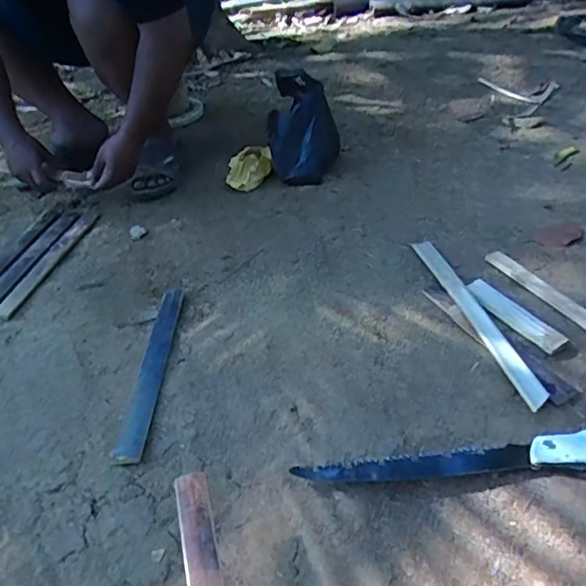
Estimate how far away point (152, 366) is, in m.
0.825
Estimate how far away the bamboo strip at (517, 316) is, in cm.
84.1
